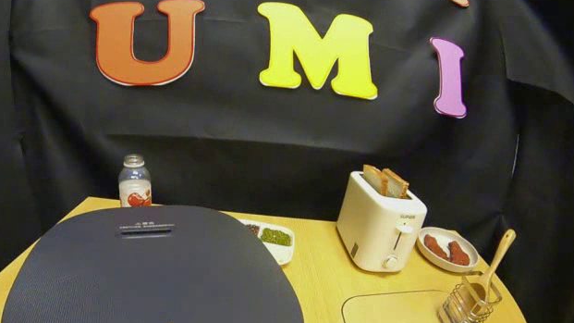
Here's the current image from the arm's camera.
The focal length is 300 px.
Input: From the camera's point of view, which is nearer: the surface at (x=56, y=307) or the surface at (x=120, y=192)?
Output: The surface at (x=56, y=307).
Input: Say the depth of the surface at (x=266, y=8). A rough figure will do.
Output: 0.75 m.
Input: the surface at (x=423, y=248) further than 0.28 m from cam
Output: Yes.
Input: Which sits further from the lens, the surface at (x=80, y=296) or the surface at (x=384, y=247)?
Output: The surface at (x=384, y=247).
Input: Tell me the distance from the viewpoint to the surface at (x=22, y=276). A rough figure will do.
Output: 0.12 m.
